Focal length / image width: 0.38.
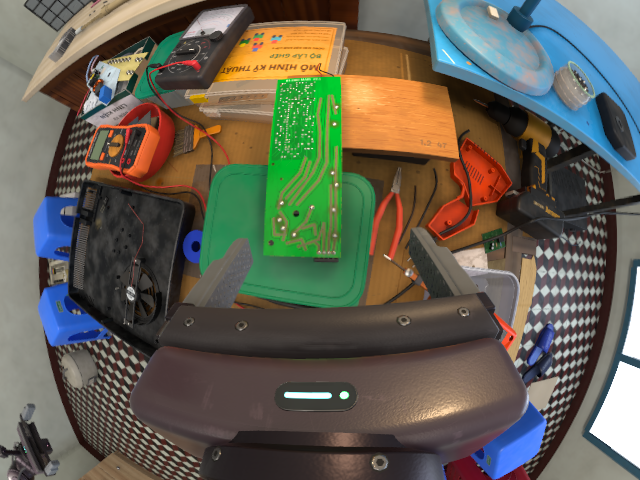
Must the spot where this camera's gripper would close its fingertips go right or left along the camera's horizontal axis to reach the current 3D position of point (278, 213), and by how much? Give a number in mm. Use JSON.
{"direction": "left", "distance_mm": 51}

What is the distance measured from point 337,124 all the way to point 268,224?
138mm

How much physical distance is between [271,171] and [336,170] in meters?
0.07

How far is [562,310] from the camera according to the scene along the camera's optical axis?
851 millimetres

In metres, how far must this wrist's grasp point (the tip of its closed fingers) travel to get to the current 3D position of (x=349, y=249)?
0.12

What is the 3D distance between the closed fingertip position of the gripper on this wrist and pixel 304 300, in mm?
136

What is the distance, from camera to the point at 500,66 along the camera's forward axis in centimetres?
16.6

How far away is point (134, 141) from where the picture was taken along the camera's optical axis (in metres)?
0.31

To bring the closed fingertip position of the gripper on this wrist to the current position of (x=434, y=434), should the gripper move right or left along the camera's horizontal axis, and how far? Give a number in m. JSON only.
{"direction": "right", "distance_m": 0.018}

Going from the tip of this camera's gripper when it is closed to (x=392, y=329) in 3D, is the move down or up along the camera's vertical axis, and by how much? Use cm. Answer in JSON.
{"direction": "down", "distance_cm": 2.2}

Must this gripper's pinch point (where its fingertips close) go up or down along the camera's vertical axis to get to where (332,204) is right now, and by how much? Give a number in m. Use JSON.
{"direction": "up", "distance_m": 0.041}

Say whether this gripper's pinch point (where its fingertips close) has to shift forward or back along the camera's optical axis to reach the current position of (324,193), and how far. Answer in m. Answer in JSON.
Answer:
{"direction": "forward", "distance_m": 0.089}

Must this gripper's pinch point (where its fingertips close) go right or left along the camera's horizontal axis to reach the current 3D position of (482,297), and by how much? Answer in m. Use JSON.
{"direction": "right", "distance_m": 0.062}

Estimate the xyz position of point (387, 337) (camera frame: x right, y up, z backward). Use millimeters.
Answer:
(19, -27, -62)

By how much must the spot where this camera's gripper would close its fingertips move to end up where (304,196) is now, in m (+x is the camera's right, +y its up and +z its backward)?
(-0.023, 0.050, -0.090)

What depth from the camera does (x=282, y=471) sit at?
0.03 metres

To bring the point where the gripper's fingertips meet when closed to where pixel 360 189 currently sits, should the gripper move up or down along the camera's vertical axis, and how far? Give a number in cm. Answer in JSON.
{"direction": "up", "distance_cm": 6.4}

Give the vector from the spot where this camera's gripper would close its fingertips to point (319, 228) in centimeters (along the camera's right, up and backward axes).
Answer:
(-0.7, 1.6, -8.8)

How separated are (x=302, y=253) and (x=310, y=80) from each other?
0.710ft

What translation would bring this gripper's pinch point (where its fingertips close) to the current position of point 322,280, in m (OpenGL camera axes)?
(-0.003, -0.043, -0.115)
